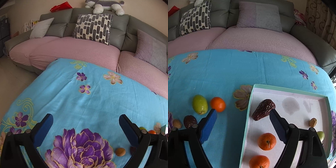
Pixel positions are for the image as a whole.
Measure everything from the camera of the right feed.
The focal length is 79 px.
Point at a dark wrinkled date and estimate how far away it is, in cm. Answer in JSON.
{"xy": [263, 108], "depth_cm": 15.3}
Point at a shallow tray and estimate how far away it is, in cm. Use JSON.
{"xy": [288, 89], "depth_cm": 17.8}
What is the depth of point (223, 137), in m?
0.144
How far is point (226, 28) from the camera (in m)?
0.683
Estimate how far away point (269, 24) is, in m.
0.467
